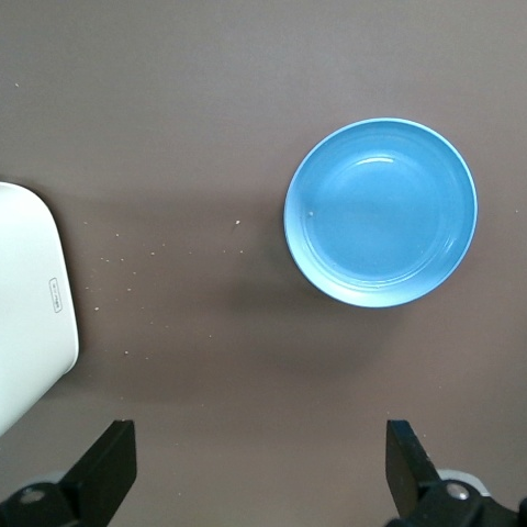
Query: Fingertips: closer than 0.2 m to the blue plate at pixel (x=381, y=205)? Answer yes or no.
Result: no
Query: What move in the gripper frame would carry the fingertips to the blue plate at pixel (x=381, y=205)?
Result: 0.109 m right, 0.103 m up, 0.301 m forward
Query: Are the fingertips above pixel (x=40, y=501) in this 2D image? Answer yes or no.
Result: yes
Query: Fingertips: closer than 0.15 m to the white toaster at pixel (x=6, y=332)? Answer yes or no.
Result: no
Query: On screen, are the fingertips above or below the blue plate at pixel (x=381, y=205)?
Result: below
